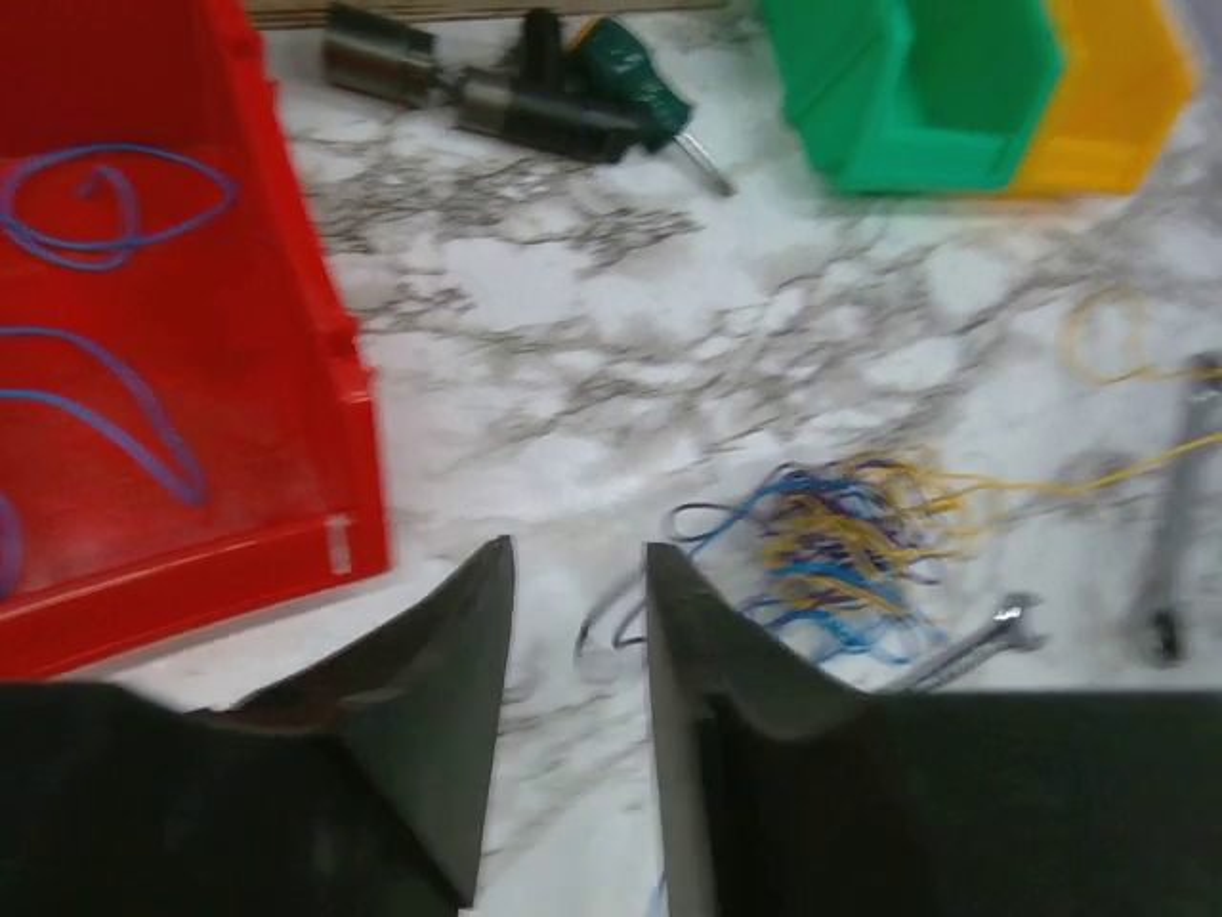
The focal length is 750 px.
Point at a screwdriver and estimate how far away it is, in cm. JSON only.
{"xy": [613, 58], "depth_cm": 31.6}
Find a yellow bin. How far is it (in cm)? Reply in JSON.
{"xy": [1127, 86], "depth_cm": 44.8}
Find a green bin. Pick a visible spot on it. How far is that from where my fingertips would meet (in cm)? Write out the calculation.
Where the fingertips would meet: at (583, 562), depth ≈ 14.9 cm
Green bin: at (913, 96), depth ≈ 43.7 cm
Ahead = object depth - fingertip depth = 43.7 - 14.9 = 28.8 cm
Right of the fingertips ≈ 18.2 cm
Down from the fingertips ≈ -23.7 cm
Straight-line distance = sqrt(ahead^2 + right^2 + down^2) = sqrt(28.8^2 + 18.2^2 + (-23.7)^2) = 41.5 cm
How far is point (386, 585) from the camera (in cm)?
25.6
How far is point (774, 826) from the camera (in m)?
0.046
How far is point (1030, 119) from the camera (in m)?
0.385
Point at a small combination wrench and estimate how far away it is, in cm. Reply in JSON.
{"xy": [1156, 616], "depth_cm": 40.3}
